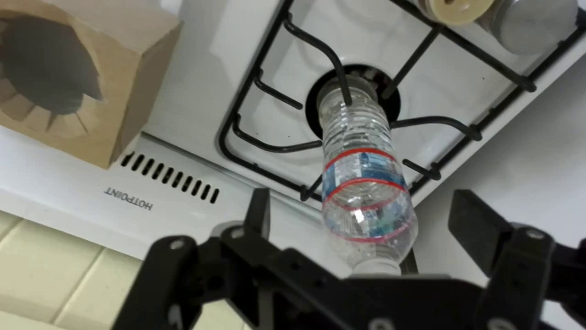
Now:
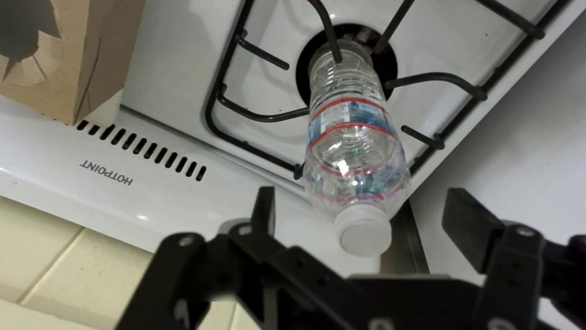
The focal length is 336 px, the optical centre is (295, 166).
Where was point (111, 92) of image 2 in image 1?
[136, 130]
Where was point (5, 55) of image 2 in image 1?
[48, 109]
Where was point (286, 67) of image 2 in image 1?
[300, 107]
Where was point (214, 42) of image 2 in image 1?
[231, 79]
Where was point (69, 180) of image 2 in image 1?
[95, 206]
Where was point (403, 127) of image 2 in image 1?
[404, 161]
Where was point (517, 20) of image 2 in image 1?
[512, 77]
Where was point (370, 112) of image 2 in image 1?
[379, 163]
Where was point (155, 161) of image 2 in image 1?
[173, 185]
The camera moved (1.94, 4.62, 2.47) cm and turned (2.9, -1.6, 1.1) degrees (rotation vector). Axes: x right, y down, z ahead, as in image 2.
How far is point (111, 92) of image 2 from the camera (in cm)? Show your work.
Match in image 1: (136, 130)
Lens distortion: small
Without the rotation = (136, 130) rotated by (-2.9, 1.6, -1.1) degrees = (147, 150)
Disparity in y = 150 - 92 = 58 px
Pixels from centre = 150 - 166 = -16 px
Depth = (focal length * move down - pixels from centre * move ahead) / disparity = (336 * 4.62 - (-16) * 2.47) / 58 = (1552.32 - (-39.52)) / 58 = 1591.84 / 58 = 27.4 cm
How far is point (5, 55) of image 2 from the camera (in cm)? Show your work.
Match in image 1: (48, 109)
Lens distortion: small
Without the rotation = (48, 109) rotated by (-2.9, 1.6, -1.1) degrees = (63, 132)
Disparity in y = 132 - 55 = 77 px
Pixels from centre = 132 - 166 = -34 px
Depth = (focal length * move down - pixels from centre * move ahead) / disparity = (336 * 4.62 - (-34) * 2.47) / 77 = (1552.32 - (-83.98)) / 77 = 1636.3 / 77 = 21.3 cm
